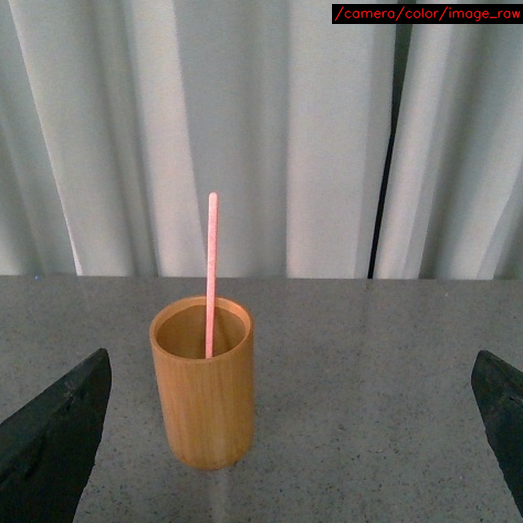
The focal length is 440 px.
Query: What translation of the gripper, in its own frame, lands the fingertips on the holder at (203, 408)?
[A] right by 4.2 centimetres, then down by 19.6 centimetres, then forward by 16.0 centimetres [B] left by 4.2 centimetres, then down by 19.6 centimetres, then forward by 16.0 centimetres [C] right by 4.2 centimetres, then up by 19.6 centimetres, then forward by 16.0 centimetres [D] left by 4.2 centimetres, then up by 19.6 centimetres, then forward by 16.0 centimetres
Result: B
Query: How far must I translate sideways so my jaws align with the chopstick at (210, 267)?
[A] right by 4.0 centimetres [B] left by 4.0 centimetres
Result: B
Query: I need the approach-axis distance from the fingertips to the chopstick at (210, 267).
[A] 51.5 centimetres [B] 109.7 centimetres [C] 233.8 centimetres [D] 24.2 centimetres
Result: D
